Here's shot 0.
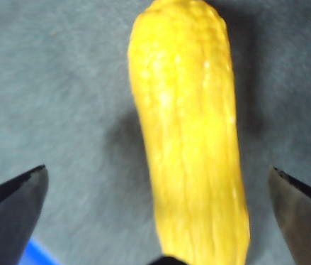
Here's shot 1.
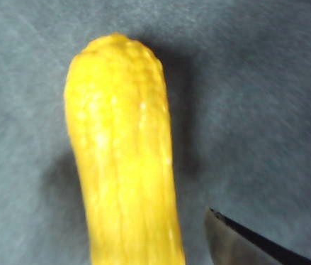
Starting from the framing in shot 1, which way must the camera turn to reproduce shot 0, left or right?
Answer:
left
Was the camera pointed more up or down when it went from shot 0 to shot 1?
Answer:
up
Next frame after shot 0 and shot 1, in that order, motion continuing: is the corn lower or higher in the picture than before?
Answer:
lower
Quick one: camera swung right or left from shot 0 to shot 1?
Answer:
right
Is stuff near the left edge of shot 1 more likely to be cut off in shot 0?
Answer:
no
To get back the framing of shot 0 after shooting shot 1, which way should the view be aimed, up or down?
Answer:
down
